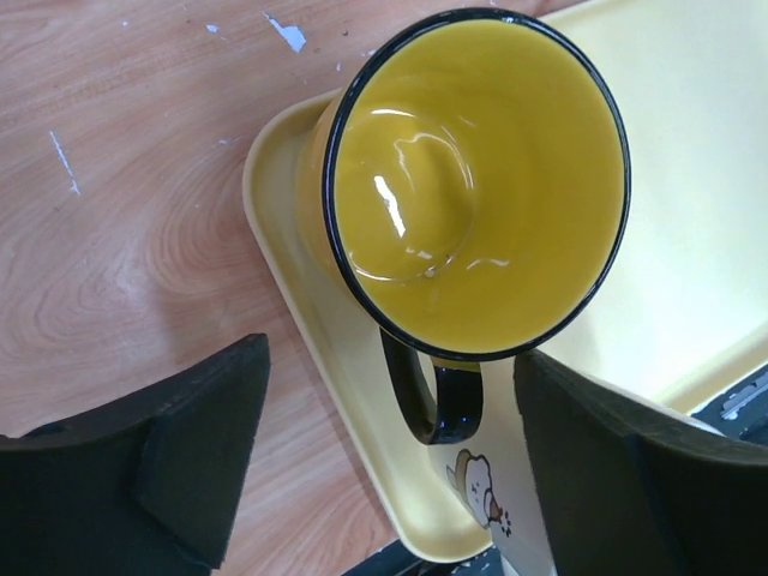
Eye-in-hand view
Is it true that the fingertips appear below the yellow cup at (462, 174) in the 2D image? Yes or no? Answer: yes
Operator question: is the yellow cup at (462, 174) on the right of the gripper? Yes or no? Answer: yes
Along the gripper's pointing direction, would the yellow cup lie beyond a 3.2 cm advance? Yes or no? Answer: yes
